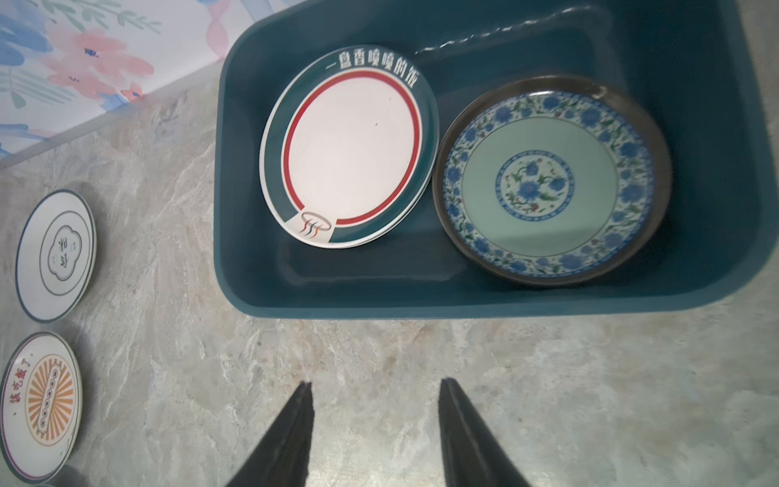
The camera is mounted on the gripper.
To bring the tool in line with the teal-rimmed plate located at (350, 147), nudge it left.
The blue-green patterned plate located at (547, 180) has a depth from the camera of 21.4 centimetres.
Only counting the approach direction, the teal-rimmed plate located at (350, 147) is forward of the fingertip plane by 20.8 centimetres.
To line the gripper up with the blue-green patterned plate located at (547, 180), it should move 13.6 centimetres to the right and 3.4 centimetres up.
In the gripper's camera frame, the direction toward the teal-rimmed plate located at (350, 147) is up.
